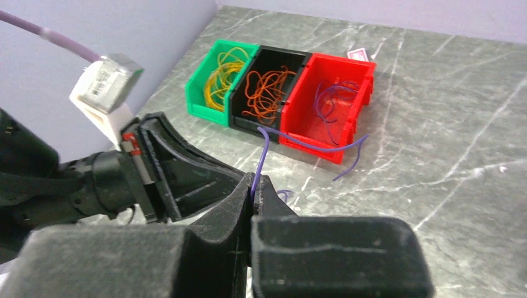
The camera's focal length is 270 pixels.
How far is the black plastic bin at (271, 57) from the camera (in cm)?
54.3
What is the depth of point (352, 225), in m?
0.034
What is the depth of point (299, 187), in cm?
48.5
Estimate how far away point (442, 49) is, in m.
0.522
